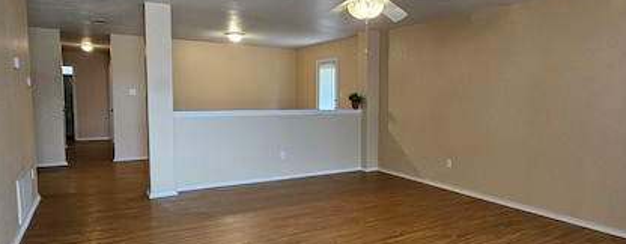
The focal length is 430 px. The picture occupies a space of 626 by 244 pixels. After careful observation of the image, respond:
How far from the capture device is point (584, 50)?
3.62m

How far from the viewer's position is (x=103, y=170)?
6.59 metres

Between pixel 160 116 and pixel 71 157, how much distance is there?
12.7 ft

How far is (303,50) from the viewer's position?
8874 mm

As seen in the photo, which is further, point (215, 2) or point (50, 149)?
point (50, 149)

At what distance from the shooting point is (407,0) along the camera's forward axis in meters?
4.35

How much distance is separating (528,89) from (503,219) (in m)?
1.31

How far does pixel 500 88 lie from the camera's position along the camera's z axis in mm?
4444

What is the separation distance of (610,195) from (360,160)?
358cm

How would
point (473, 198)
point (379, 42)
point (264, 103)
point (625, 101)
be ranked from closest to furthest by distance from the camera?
point (625, 101)
point (473, 198)
point (379, 42)
point (264, 103)

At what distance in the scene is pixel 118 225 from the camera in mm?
3947

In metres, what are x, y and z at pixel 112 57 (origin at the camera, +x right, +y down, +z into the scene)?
(-3.16, -1.01, 7.21)

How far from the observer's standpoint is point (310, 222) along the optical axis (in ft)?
12.9

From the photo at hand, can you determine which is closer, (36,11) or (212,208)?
(212,208)

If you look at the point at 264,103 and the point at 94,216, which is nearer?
the point at 94,216

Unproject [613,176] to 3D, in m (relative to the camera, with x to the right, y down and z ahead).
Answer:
(2.57, 0.47, 3.44)

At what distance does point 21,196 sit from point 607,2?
202 inches

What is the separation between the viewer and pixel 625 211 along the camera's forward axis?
336cm

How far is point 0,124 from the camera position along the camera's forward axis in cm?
312

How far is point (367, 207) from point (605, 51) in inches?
103

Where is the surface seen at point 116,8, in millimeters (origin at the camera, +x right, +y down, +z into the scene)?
(-2169, -1267, 5059)

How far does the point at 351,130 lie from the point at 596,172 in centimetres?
347

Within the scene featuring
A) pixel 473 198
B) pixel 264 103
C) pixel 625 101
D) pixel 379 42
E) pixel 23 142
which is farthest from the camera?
pixel 264 103
